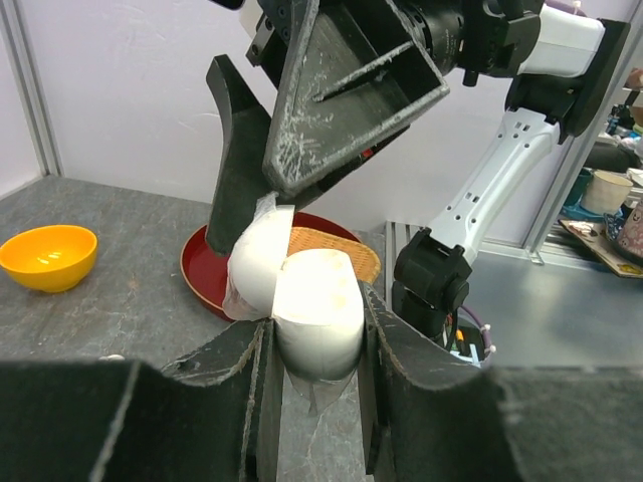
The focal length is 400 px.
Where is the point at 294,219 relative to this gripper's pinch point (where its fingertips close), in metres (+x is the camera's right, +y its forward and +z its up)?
(-0.060, 0.598, 0.063)

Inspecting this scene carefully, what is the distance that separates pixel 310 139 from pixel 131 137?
784 millimetres

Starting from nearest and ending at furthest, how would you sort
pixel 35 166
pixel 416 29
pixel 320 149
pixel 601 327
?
pixel 320 149 → pixel 416 29 → pixel 601 327 → pixel 35 166

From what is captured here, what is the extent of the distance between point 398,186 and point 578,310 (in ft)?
1.25

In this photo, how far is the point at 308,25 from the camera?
0.14 m

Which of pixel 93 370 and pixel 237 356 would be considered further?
pixel 237 356

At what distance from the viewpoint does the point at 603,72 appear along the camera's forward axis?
16.58 inches

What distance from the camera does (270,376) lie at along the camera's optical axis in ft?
0.28

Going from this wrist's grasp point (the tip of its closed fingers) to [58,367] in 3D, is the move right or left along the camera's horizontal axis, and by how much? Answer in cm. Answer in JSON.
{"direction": "left", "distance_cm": 2.2}

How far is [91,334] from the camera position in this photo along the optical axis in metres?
0.48

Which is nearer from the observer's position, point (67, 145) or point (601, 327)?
point (601, 327)

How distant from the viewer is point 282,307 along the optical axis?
0.10 m

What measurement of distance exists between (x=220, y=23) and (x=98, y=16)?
0.22 meters

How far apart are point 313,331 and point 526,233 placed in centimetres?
80.2

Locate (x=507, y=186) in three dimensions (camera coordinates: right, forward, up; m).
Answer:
(0.211, 0.458, 0.066)

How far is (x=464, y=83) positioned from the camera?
0.29m

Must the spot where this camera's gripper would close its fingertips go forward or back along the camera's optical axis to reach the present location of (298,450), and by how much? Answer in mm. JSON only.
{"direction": "forward", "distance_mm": 246}

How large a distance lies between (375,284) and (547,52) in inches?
15.52

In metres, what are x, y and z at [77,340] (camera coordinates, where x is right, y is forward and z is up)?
(-0.301, 0.471, -0.119)

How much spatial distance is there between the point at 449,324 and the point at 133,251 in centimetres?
50.6

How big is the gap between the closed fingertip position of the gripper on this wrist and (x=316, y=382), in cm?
4.8

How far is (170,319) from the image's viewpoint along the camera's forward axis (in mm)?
520

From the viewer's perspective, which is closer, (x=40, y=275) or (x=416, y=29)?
(x=416, y=29)

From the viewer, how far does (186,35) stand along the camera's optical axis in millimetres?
678

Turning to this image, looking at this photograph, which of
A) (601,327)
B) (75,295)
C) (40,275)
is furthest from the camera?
(601,327)

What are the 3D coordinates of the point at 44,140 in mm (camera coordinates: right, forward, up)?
(-581, 800, 211)

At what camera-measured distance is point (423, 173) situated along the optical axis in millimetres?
758
